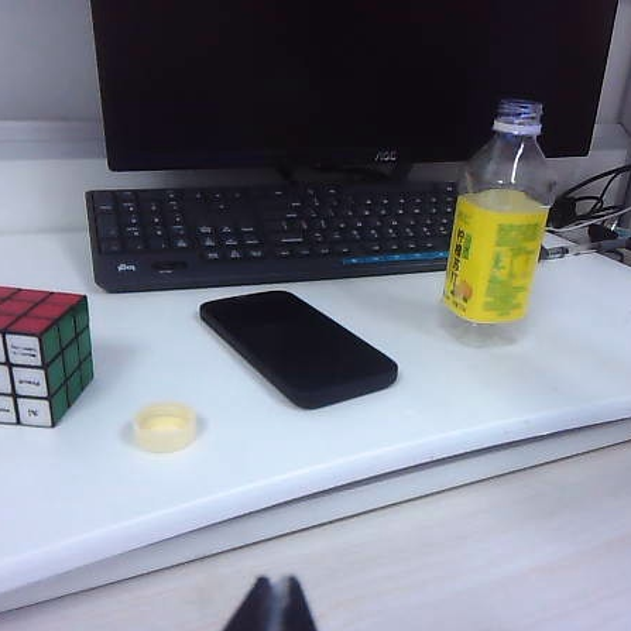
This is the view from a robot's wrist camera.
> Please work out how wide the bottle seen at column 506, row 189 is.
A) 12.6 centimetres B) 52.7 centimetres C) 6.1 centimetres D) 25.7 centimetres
C
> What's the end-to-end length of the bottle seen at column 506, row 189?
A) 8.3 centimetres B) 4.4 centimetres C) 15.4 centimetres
C
